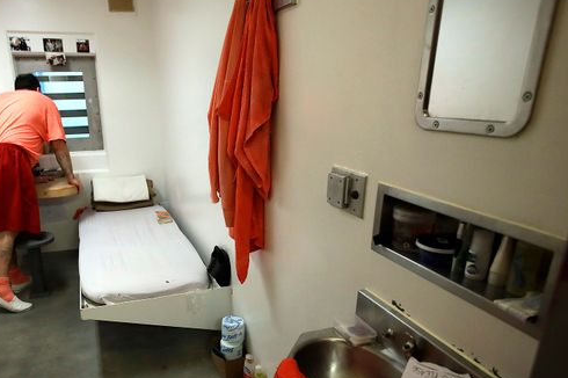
Operator: Along its longest axis, how long is the toiletry container at (461, 251)?
Robot: 14 centimeters
Operator: real length of the folded white pillow?
Robot: 50 centimeters
Operator: What is the distance between the camera and the toiletry container at (461, 251)?
Robot: 91 centimeters
Operator: What is the true 3D distance from the toiletry container at (461, 251) to the folded white pillow at (121, 189)?
Robot: 293 centimeters
Operator: In terms of depth, which comes first from the camera: the wall niche shelf at (443, 276) or the man in orange shirt?
Robot: the wall niche shelf
